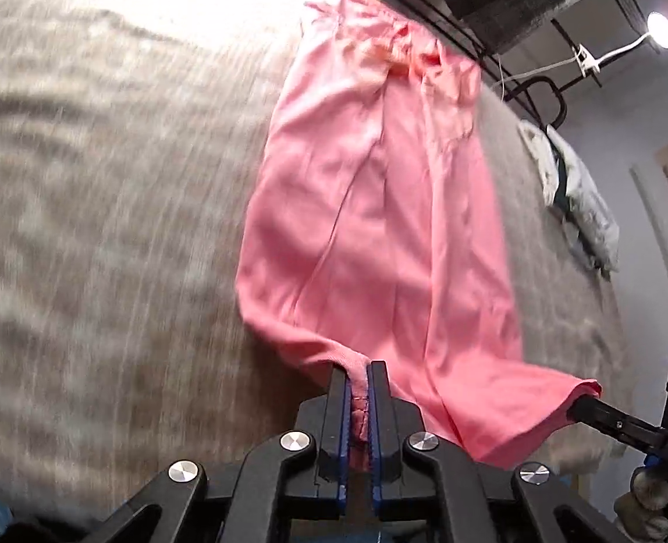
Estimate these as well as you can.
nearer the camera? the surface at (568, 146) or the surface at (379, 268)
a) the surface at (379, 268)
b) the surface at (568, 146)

a

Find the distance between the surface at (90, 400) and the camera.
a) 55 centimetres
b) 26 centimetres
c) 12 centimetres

c

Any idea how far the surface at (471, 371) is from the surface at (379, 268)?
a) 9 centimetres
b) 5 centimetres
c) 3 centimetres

a

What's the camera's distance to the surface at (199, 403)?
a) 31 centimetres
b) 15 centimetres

b

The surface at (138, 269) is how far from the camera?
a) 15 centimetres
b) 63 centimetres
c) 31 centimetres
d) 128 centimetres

a

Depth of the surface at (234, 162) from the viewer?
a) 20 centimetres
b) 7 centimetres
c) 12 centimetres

a

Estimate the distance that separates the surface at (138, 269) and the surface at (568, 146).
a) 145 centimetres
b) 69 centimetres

b

